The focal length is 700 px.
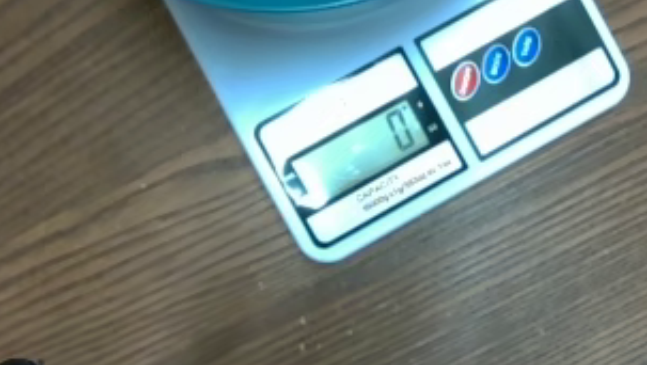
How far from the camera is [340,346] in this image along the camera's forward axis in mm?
287

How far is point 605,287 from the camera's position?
0.916 feet

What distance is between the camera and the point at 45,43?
0.308 metres

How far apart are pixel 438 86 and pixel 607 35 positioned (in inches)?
2.85

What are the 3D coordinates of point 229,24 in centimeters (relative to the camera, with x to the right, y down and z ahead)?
(-3.6, -6.3, 27.8)

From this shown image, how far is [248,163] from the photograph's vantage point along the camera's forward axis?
0.296 meters

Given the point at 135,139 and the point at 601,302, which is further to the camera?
the point at 135,139

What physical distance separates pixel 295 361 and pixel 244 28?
0.445 ft

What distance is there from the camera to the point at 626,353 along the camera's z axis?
0.277 meters

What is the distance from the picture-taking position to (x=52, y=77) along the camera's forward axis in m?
0.306

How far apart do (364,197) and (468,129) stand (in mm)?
50

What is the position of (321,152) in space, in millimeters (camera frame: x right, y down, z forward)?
(0, -12, 274)

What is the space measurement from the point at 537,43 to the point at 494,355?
12.8cm

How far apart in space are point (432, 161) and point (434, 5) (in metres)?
0.062

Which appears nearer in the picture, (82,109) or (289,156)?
(289,156)

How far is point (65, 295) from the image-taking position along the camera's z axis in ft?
0.979

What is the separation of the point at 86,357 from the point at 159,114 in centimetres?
10.4

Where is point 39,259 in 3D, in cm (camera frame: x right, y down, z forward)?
(-11.7, 3.1, 30.0)

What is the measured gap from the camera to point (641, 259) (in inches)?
10.98

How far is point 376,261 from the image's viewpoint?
0.288 metres
